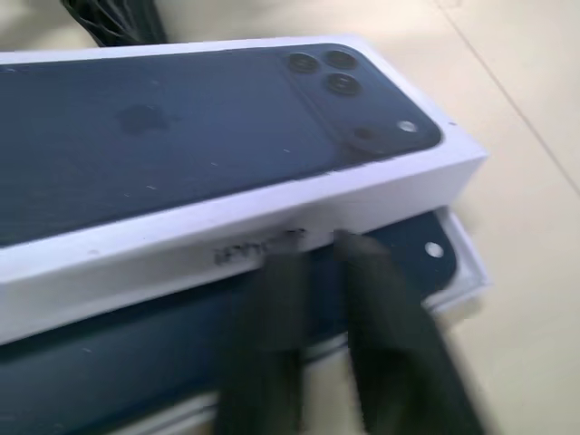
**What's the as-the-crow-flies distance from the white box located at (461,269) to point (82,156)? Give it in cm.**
13.1 cm.

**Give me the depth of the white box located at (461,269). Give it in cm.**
13.3 cm.

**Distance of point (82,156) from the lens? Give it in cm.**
9.1 cm.

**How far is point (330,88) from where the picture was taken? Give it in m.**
0.134 m.

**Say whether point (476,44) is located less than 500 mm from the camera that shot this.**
Yes.

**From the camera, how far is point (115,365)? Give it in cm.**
8.6 cm.

